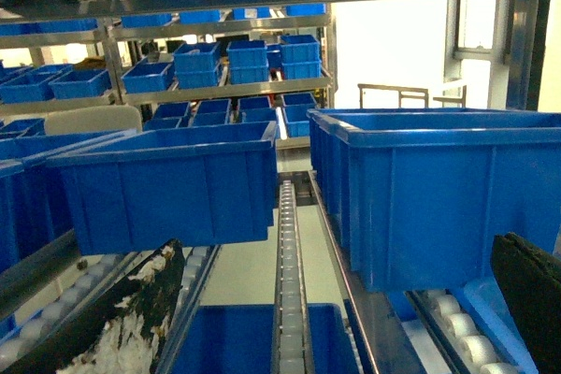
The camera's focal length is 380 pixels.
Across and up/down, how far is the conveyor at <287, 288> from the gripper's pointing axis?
left by 34 mm; down by 315 mm
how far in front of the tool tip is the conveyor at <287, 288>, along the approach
roughly 263 mm
